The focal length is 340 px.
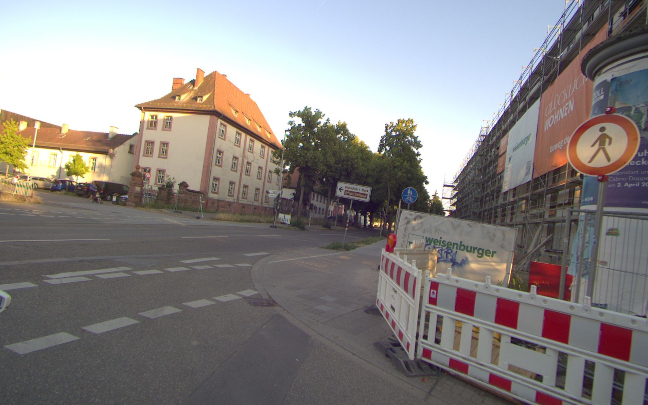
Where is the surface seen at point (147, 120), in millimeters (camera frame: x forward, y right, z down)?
(42830, -22403, -9980)

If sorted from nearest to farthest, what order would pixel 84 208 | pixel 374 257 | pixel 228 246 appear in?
pixel 228 246 < pixel 374 257 < pixel 84 208

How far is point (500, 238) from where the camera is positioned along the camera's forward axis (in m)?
9.12

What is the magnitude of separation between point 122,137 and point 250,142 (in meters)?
17.4

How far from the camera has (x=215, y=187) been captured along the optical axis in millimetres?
42162

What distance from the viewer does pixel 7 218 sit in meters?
11.9

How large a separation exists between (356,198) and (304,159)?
1761 centimetres

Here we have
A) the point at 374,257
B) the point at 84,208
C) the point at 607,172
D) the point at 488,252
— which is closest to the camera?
the point at 607,172

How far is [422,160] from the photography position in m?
61.1

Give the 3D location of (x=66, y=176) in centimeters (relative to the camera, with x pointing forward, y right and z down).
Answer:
(4597, -3514, -342)

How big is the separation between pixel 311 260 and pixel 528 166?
2235 cm

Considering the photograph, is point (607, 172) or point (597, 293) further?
point (597, 293)

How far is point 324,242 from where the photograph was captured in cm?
2112

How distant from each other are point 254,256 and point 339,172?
36004 millimetres

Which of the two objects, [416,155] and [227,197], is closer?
[227,197]

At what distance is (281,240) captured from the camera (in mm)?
17660

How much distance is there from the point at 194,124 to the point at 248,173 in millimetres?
11201

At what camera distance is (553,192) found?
22347 millimetres

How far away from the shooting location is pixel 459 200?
239 feet

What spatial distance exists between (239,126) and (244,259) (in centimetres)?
3827

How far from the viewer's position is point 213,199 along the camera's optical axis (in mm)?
41704

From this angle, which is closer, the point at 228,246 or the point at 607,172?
the point at 607,172

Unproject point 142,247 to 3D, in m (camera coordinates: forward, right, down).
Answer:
(9.03, -4.88, 1.17)
